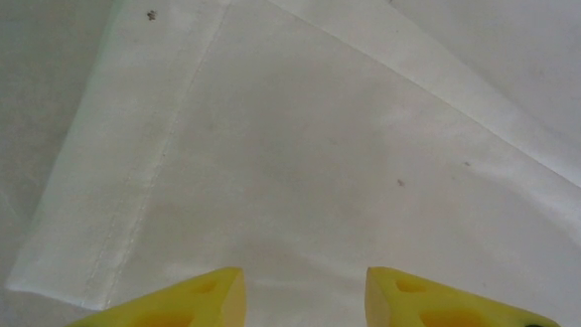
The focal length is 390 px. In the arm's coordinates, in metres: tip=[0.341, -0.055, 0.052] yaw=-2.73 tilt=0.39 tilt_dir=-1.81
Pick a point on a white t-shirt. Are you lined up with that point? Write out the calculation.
White t-shirt: at (318, 148)
Where the gripper would land: (280, 236)
Gap right in the image ~ 0.012 m
Gap up in the image ~ 0.028 m
Image right, in the arm's axes = (cos(yaw), sin(yaw)) = (cos(-2.73), sin(-2.73)) = (-0.916, -0.400)
Image up, in the arm's axes = (-sin(yaw), cos(yaw)) = (0.400, -0.916)
Move = gap right * image right + gap up * image up = 0.012 * (-0.916, -0.400) + 0.028 * (0.400, -0.916) = (0.000, -0.030) m
Goal = tip + move = (0.341, -0.055) + (0.000, -0.030) = (0.341, -0.085) m
Distance to move = sqrt(0.000**2 + (-0.030)**2) = 0.030 m
Lined up (within 0.02 m)? 0.030 >= 0.02, so no
